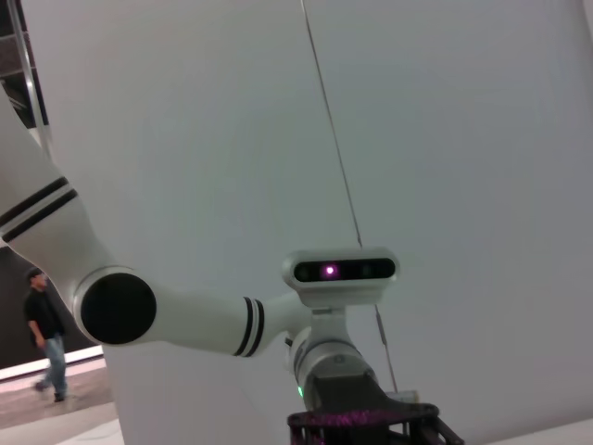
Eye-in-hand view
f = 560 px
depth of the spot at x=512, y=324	81cm
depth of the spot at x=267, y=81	87cm
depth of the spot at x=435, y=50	86cm
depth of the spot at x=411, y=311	82cm
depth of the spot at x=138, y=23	88cm
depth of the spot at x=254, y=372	82cm
